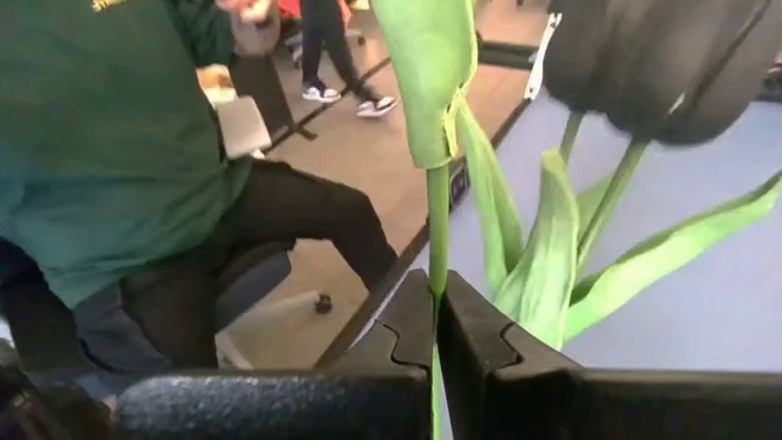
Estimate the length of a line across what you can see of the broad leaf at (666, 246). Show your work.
Actual span ≈ 1.2 cm
Opposite edges: (659, 234), (680, 267)
Span in pixels = √((680 − 659)² + (267 − 234)²) = 39 px
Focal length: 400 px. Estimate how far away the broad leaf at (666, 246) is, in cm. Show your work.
Distance from the camera = focal length × actual span / span in pixels = 400 × 1.2 / 39 = 12.3 cm
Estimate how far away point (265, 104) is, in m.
2.156
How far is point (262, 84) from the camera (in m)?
2.105
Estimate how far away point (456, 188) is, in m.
0.498
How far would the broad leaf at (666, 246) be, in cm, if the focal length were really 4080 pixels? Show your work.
Distance from the camera = focal length × actual span / span in pixels = 4080 × 1.2 / 39 = 125.5 cm
